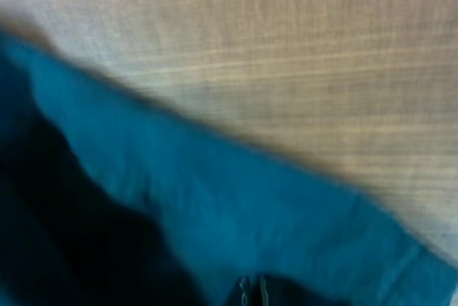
the navy cloth at [121, 210] approach depth from the fingertips = 2.9 cm
Gripper-view vertical move to the navy cloth at [121, 210] = up
the navy cloth at [121, 210] L/R of the jaws = left
